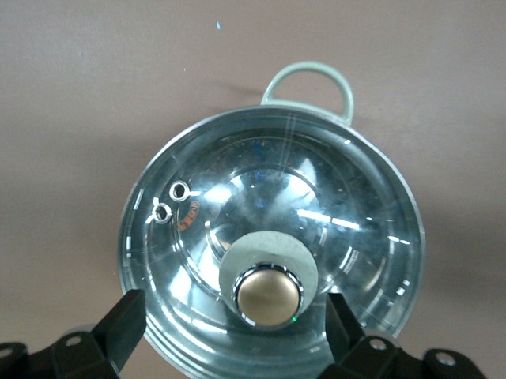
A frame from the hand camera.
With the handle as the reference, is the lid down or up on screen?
down
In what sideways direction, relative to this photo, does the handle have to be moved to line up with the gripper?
left
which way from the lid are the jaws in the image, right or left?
left
